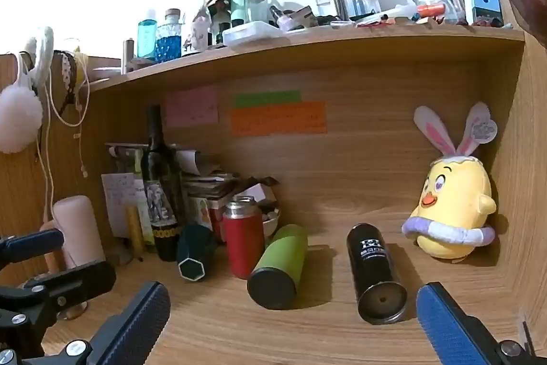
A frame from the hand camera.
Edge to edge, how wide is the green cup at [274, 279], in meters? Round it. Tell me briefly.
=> In reality, the green cup at [274, 279] is 0.06 m wide.
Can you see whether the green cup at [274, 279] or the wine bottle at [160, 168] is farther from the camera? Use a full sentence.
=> From the camera's viewpoint, the farther of the green cup at [274, 279] and the wine bottle at [160, 168] is the wine bottle.
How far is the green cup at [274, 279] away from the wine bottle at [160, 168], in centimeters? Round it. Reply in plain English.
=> Straight-line distance, the green cup at [274, 279] to the wine bottle at [160, 168]: 29 cm.
